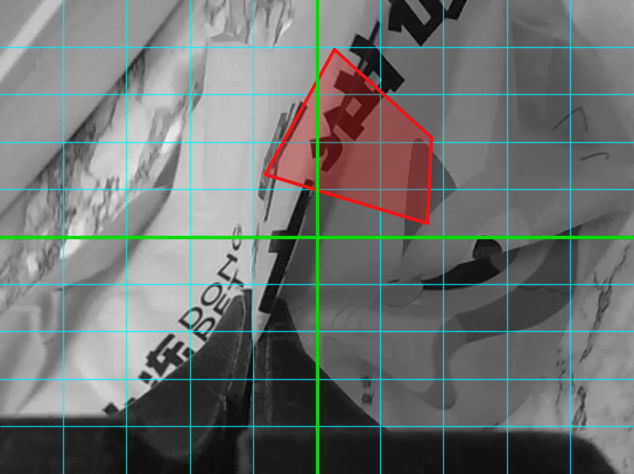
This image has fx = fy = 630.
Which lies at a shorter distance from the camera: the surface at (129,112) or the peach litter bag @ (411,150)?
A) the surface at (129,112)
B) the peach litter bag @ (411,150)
B

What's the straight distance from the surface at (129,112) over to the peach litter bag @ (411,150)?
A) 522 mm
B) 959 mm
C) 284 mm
C

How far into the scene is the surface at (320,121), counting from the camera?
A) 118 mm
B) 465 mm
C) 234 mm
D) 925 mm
A

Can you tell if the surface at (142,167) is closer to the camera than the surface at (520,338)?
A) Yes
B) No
B

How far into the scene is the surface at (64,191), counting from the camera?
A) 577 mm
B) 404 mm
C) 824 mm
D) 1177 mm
B

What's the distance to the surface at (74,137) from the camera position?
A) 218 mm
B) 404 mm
B

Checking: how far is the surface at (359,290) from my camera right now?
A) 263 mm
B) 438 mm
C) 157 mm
C

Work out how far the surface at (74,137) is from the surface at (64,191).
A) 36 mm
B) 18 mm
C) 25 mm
A

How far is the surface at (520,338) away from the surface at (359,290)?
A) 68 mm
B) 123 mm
A

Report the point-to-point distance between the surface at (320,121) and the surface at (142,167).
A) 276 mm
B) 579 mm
A

